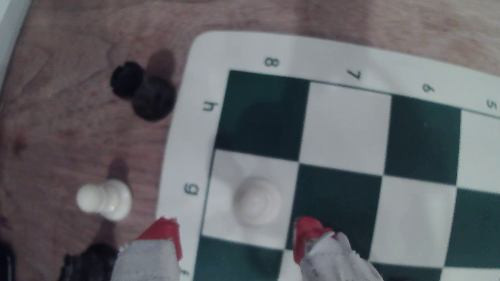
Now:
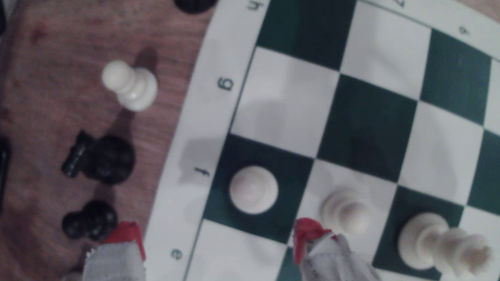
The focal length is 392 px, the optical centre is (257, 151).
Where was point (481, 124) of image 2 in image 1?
[453, 183]
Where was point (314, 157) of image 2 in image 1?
[283, 248]
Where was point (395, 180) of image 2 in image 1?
[366, 258]
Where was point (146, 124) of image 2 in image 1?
[126, 231]
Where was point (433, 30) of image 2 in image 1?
[394, 96]
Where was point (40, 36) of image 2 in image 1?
[22, 148]
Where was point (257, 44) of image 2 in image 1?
[217, 146]
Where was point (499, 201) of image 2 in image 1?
[480, 254]
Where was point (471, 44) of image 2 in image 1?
[437, 100]
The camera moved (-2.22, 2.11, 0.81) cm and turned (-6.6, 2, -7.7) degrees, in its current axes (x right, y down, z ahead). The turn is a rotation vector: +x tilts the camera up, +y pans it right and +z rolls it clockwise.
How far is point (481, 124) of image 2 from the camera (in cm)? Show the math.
In image 1: (453, 183)
Lens distortion: too large to triangulate
Estimated depth ≈ 15.4 cm
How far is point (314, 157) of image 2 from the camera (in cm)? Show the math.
In image 1: (283, 248)
Lens distortion: small
With the camera's turn undone = (283, 248) rotated by (6.6, -2, 7.7) degrees = (259, 203)
Shift in x = 259 − 314 = -55 px
Pixels from centre = 259 − 257 = 2 px
Depth = (focal length × move right − pixels from centre × move ahead) ÷ shift = (392 × (-2.22) − 2 × 0.81) ÷ (-55) = (-870.24 − 1.62) ÷ (-55) = -871.86 ÷ (-55) = 15.9 cm
